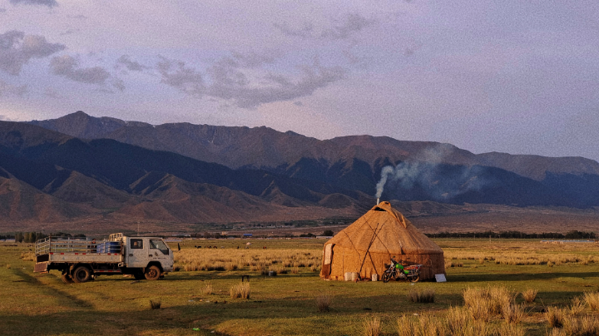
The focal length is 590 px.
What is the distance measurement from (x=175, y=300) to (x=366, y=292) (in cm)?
716

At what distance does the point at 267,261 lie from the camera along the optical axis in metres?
41.3

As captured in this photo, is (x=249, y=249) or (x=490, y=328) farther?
(x=249, y=249)

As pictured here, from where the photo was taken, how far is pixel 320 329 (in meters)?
13.6

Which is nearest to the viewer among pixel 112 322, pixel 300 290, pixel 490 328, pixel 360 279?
pixel 490 328

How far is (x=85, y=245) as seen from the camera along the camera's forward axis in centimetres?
2761

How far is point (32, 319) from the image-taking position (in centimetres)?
1585

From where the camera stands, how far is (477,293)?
16312mm

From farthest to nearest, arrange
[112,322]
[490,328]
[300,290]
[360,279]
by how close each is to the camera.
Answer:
[360,279]
[300,290]
[112,322]
[490,328]

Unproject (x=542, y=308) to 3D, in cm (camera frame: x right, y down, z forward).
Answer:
(694, 402, 1692)

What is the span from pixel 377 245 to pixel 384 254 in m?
0.53

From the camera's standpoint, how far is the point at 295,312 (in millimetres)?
16641

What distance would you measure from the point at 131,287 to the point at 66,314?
7.67 metres

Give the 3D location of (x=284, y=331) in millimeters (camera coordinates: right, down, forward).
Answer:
(-328, 3678, 13344)

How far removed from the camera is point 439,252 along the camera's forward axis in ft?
92.0

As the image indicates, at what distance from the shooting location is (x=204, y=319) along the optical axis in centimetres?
1555

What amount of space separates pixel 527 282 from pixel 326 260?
30.1ft

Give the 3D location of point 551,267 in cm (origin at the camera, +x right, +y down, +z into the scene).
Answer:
(1574, 620, 3697)

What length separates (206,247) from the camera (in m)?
69.2

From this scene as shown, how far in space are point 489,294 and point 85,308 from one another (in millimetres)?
12251

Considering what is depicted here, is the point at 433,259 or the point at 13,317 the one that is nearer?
the point at 13,317

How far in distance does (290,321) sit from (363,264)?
1316 cm
